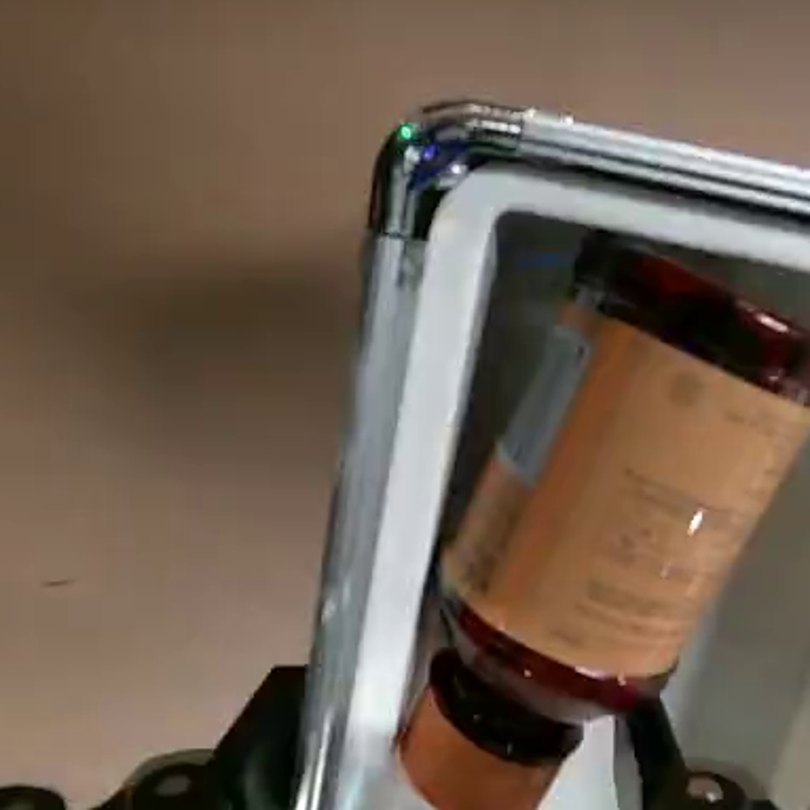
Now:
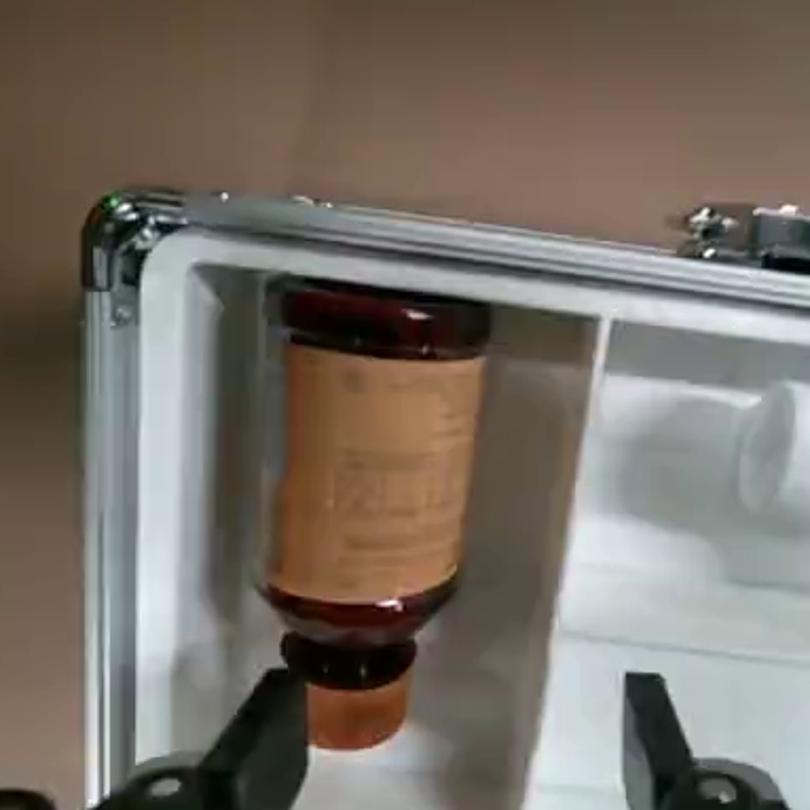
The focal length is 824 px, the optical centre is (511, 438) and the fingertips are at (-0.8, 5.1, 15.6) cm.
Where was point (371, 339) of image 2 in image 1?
[719, 344]
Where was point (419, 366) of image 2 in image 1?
[763, 398]
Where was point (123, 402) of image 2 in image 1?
[395, 381]
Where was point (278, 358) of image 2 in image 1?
[581, 331]
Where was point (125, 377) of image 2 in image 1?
[402, 350]
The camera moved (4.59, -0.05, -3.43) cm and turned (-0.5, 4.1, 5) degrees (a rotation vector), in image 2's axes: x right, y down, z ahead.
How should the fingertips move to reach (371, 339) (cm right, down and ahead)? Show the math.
Match in image 1: (719, 344)
Lens distortion: small
Without the rotation = (719, 344) rotated by (0.5, -4.1, -5) degrees = (648, 323)
Disparity in x = 648 - 371 = 277 px
Pixels from centre = 648 - 511 = 137 px
Depth = (focal length × move right - pixels from centre × move ahead) / disparity = (824 × 4.59 - 137 × (-3.43)) / 277 = (3782.16 - (-469.91)) / 277 = 4252.07 / 277 = 15.4 cm
Right of the camera = (x - centre x) × depth / focal length = (371 - 511) × 15.4 / 824 = -2.6 cm
Down from the camera = (y - centre y) × depth / focal length = (339 - 438) × 15.4 / 824 = -1.9 cm
Offset = (right, down, depth) - fingertips = (-2.6, -1.9, 15.4) - (-0.8, 5.1, 15.6) = (-1.8, -7.0, -0.2) cm
If I closed now, would that point be between the fingertips? no
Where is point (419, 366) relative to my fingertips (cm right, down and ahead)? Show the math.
Match in image 1: (763, 398)
Lens distortion: small
Without the rotation = (763, 398) rotated by (0.5, -4.1, -5) degrees = (695, 373)
Disparity in x = 695 - 419 = 276 px
Pixels from centre = 695 - 511 = 184 px
Depth = (focal length × move right - pixels from centre × move ahead) / disparity = (824 × 4.59 - 184 × (-3.43)) / 276 = (3782.16 - (-631.12)) / 276 = 4413.28 / 276 = 16.0 cm
Right of the camera = (x - centre x) × depth / focal length = (419 - 511) × 16.0 / 824 = -1.8 cm
Down from the camera = (y - centre y) × depth / focal length = (366 - 438) × 16.0 / 824 = -1.4 cm
Offset = (right, down, depth) - fingertips = (-1.8, -1.4, 16.0) - (-0.8, 5.1, 15.6) = (-1.0, -6.5, 0.4) cm
If I closed now, would that point be between the fingertips? no
